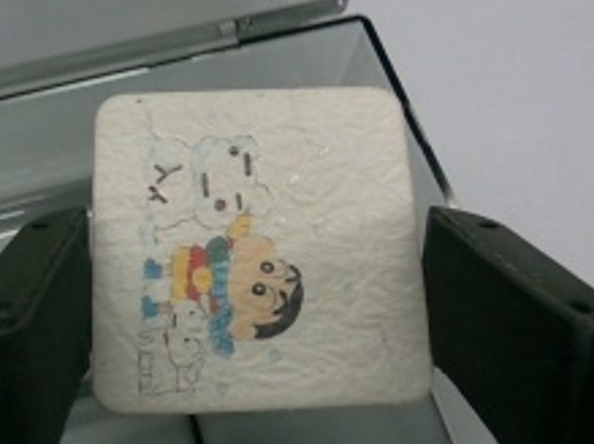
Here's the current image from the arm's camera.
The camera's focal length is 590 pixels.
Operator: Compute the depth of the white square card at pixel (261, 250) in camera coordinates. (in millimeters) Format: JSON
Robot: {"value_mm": 92}
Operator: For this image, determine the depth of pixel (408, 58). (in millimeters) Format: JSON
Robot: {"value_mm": 200}
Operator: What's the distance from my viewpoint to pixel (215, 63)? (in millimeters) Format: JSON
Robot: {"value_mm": 137}
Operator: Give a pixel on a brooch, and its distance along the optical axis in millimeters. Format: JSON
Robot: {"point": null, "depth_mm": null}
